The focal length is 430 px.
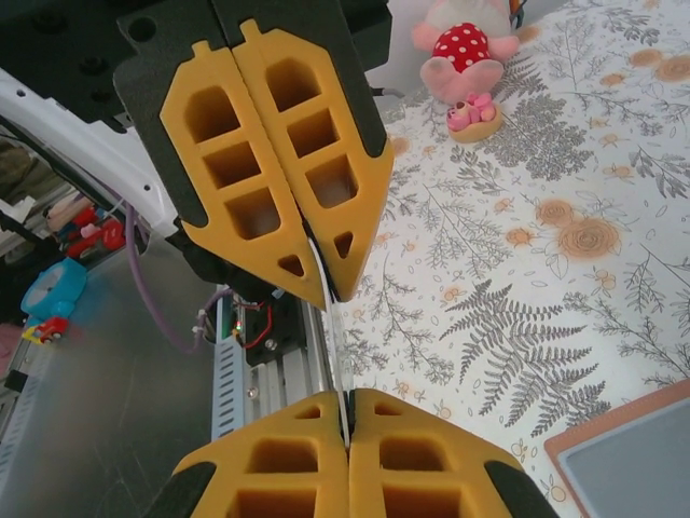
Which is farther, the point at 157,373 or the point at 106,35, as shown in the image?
the point at 157,373

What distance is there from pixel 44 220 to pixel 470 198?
1068mm

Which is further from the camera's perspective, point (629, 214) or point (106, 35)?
point (629, 214)

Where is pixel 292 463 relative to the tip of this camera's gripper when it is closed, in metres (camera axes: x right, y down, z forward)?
(-0.010, 0.001, -0.021)

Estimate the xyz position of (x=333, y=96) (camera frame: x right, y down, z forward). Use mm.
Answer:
(-3, -36, 94)

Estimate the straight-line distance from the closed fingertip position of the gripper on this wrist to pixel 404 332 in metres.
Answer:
0.302

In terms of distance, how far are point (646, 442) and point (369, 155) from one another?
266 mm

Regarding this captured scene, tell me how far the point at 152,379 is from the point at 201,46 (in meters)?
0.516

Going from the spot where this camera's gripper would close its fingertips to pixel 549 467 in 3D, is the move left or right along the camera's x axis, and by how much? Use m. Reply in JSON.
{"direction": "right", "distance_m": 0.132}

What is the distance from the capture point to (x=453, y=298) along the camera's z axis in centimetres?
38.6

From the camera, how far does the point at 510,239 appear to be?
0.394m

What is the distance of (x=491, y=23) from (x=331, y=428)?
0.608m

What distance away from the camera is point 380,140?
9.7cm

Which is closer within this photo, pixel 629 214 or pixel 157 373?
pixel 629 214

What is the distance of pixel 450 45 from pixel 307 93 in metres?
0.500

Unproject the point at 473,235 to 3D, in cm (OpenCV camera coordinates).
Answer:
(12.5, -2.2, 41.7)

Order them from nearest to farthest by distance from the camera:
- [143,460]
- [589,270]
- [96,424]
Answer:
[589,270] → [143,460] → [96,424]

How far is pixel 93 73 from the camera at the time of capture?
0.111 meters

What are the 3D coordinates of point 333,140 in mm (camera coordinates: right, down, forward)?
(-3, -29, 104)

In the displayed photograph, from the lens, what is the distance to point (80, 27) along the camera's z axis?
97 millimetres

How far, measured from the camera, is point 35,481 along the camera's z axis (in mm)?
512

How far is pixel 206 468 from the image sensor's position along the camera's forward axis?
0.061 metres

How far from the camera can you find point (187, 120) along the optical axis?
9.1 centimetres

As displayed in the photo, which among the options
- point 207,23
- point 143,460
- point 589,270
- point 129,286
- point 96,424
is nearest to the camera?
point 207,23

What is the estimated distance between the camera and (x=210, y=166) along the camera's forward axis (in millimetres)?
96

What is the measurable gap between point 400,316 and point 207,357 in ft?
0.789

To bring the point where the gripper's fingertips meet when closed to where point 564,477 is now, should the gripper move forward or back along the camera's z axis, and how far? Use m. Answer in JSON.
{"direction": "forward", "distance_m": 0.167}
